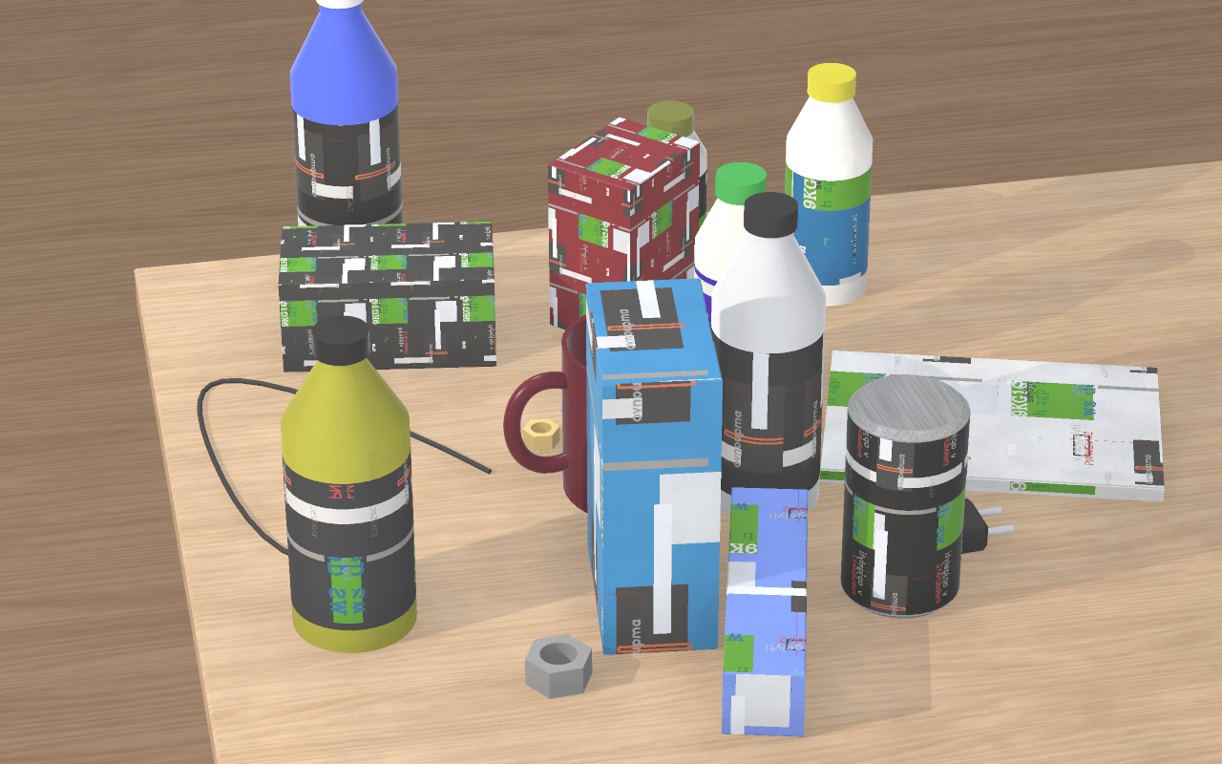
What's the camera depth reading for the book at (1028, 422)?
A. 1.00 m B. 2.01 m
B. 2.01 m
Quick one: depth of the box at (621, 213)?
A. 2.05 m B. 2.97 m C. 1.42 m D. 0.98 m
A. 2.05 m
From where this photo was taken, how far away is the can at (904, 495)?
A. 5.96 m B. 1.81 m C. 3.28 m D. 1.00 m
B. 1.81 m
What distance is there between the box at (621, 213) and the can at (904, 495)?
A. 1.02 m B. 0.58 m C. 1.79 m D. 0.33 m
D. 0.33 m
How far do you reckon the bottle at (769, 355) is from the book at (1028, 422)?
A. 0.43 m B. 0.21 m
B. 0.21 m
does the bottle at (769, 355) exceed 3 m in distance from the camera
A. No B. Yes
A. No
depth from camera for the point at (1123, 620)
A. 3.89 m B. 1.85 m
B. 1.85 m
